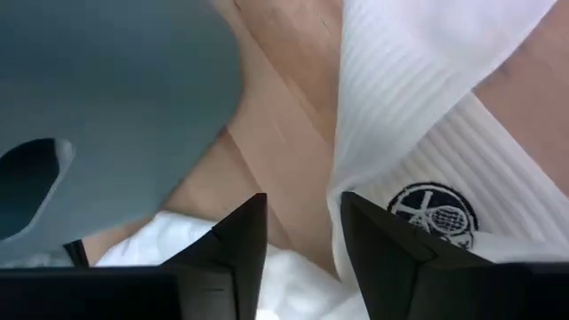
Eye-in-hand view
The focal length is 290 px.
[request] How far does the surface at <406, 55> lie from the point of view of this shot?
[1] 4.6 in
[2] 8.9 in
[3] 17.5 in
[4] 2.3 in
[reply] 1
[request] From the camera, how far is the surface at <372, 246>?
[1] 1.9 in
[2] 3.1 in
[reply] 2
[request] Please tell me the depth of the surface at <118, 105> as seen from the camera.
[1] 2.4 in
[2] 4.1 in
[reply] 2
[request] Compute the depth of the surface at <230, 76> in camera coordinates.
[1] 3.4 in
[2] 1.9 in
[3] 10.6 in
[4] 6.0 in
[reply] 4
